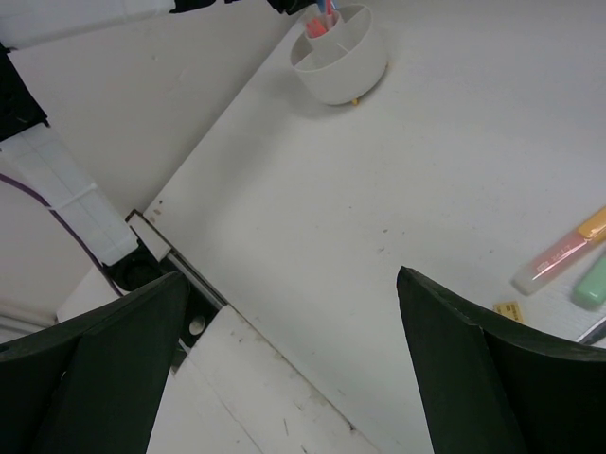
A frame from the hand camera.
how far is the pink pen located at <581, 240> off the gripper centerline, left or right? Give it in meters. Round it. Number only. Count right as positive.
+0.27

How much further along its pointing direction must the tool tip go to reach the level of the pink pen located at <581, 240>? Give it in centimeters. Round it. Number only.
14

